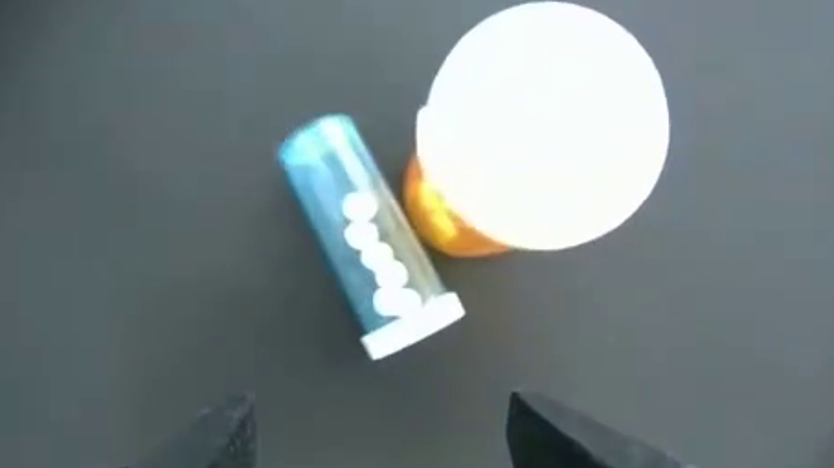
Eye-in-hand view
The gripper tips — how far from the white cap located at (546, 114)?
6.2 cm
